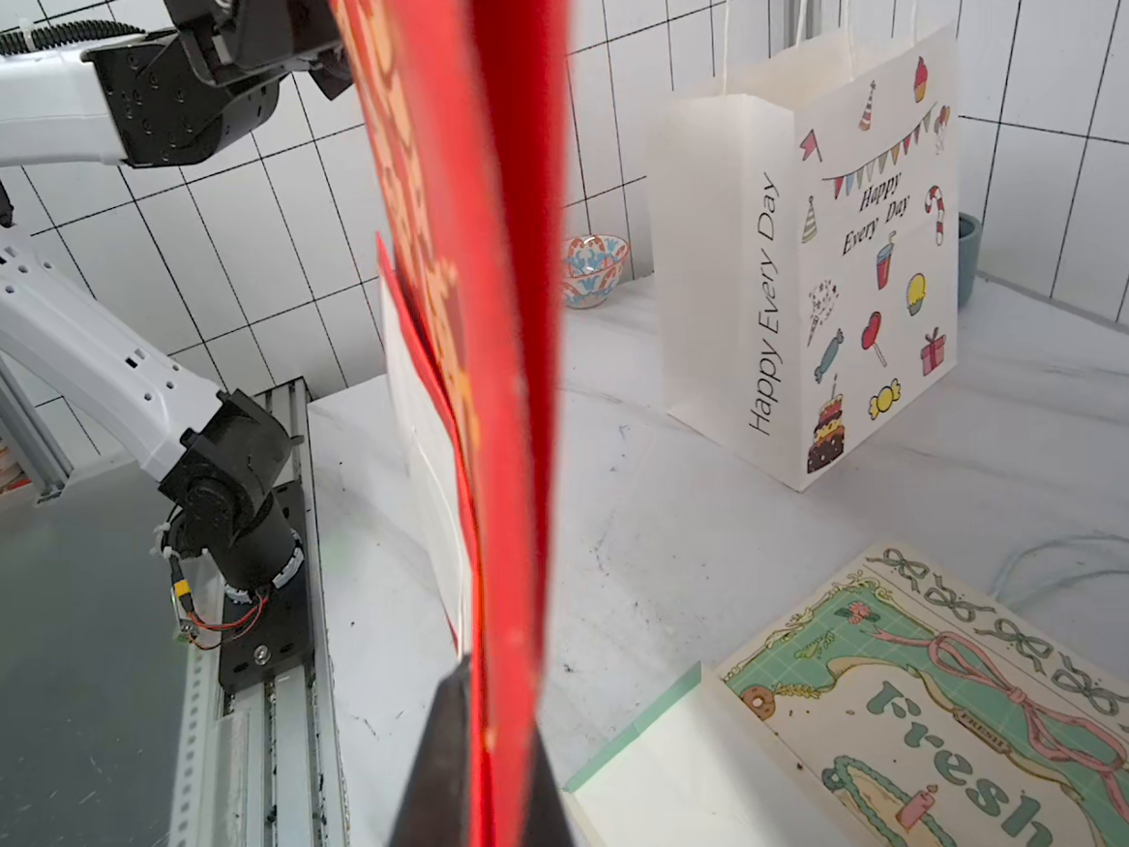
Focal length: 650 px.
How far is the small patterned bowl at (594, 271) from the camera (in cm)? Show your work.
Physical span ≈ 9.0 cm
Edges: (596, 234), (596, 305)
Span in pixels = 305 - 234 = 71 px
Distance = focal length · physical span / span in pixels = 650 · 9.0 / 71 = 82.4 cm
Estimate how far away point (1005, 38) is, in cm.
59.2
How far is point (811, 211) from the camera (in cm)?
40.5
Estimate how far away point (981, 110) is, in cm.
63.2
